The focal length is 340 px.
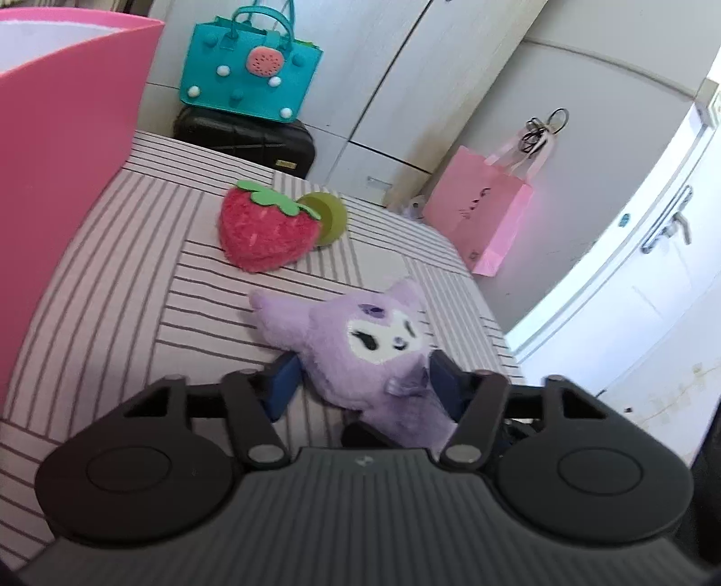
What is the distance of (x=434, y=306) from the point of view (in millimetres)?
273

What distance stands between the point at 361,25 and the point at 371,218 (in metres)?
0.738

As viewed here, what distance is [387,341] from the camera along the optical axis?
0.155m

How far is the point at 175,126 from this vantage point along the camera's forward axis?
2.027 feet

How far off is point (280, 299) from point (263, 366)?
0.034 metres

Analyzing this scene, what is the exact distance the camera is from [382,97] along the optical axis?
902 millimetres

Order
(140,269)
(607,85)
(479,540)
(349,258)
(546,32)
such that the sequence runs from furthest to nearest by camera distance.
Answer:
1. (546,32)
2. (607,85)
3. (349,258)
4. (140,269)
5. (479,540)

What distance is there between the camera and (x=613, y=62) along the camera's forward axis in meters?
0.547

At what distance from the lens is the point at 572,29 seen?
0.664 metres

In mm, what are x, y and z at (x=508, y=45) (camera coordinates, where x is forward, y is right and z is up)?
(827, 476, 761)

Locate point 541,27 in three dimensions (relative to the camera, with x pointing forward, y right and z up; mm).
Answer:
(780, 607, 851)

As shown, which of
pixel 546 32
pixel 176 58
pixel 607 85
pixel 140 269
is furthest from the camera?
pixel 546 32

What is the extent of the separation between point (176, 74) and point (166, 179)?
0.741m

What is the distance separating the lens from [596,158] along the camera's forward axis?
1.973 ft

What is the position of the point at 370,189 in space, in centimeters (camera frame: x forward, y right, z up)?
(113.8, 2.6, 30.9)

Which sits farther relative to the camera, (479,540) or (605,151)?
(605,151)

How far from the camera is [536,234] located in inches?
28.76

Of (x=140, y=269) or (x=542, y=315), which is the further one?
(x=542, y=315)

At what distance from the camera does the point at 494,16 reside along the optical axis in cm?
74.5

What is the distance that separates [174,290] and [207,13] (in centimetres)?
84.8

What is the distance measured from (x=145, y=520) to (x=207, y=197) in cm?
22.9

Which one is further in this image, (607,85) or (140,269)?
(607,85)

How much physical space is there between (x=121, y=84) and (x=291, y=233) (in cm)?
14.2
